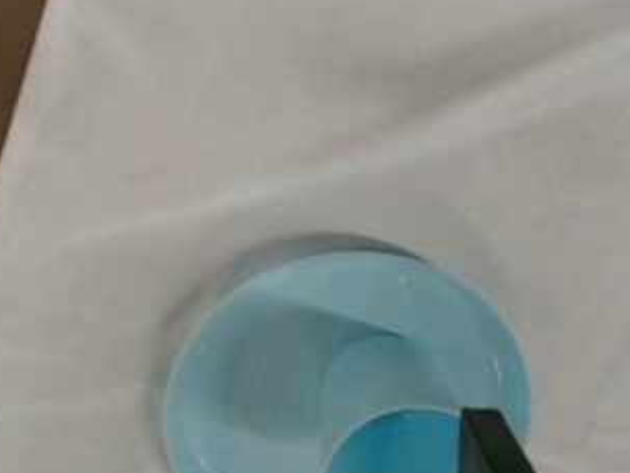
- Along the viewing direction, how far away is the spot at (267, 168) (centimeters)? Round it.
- approximately 38 centimetres
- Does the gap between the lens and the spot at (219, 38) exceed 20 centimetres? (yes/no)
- yes
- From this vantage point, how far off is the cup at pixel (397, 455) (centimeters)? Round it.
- approximately 40 centimetres
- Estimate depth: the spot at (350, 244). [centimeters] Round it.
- approximately 40 centimetres
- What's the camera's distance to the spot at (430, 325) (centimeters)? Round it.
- approximately 41 centimetres
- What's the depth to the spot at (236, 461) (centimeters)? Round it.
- approximately 44 centimetres
